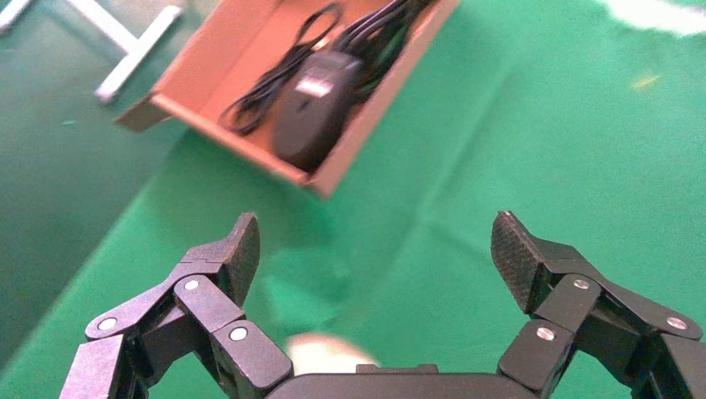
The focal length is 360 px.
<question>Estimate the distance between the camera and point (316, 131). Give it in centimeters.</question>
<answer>I'd estimate 28.3 cm.</answer>
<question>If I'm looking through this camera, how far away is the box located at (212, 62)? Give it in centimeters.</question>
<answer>I'd estimate 35.5 cm.</answer>
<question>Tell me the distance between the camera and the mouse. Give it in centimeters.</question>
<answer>About 28.6 cm.</answer>
